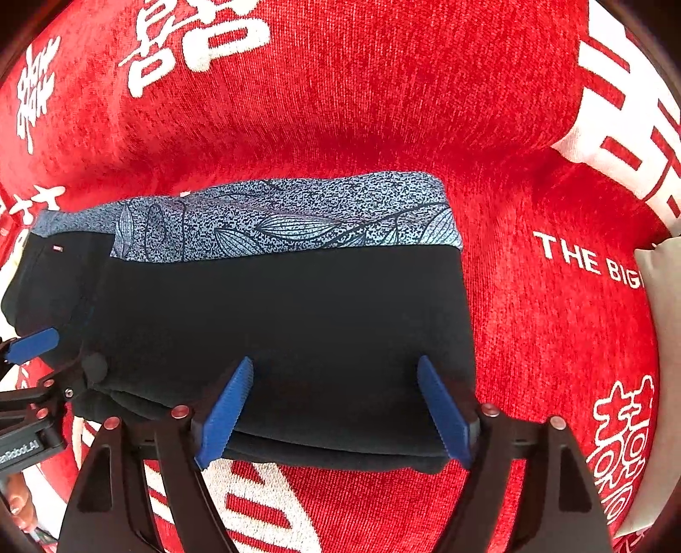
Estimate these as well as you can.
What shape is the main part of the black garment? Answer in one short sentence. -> It is roughly rectangular.
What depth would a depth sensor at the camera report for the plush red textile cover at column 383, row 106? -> 0.144 m
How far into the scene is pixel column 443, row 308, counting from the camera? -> 0.113 m
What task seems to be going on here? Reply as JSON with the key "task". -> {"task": "folding or handling a piece of clothing"}
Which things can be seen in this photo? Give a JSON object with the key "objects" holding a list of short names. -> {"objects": ["black garment with a patterned grey-blue band", "red cloth with white characters", "black gripper with blue pads", "beige object at the right edge"]}
